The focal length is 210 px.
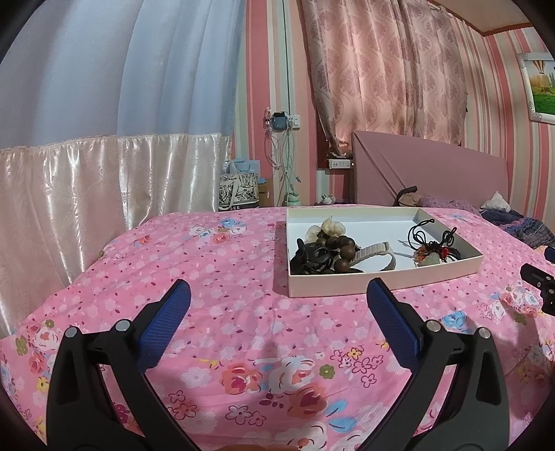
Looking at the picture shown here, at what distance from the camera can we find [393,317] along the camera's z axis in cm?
7.3

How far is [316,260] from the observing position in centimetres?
25.8

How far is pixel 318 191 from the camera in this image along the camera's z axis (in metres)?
1.42

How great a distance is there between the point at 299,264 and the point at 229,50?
100.7 centimetres

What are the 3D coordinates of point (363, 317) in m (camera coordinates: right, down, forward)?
(0.095, 0.106, 0.205)

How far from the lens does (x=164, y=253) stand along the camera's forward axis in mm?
333

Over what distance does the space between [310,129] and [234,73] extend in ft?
2.06

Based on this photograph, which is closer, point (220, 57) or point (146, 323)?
point (146, 323)

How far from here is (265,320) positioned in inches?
8.38

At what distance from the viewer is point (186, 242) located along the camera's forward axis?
37.0 cm

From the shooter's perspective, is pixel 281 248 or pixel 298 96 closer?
pixel 281 248

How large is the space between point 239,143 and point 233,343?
52.16 inches

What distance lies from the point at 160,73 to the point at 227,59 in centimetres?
44.8

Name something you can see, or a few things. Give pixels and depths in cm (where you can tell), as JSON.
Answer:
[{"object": "wall socket", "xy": [295, 122], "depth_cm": 126.3}, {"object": "white satin curtain", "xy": [87, 180]}, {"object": "patterned bag", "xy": [239, 194], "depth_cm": 99.7}, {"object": "shallow white box", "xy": [335, 284], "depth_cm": 23.8}, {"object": "beige strap", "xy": [376, 252], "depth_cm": 23.5}, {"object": "brown bead bracelet", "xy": [342, 252]}]

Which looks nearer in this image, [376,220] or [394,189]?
[376,220]

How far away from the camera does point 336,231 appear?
31.3 cm

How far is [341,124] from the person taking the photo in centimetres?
127.0

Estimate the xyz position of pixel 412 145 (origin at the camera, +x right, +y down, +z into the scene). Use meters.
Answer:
(0.960, -0.539, 1.240)
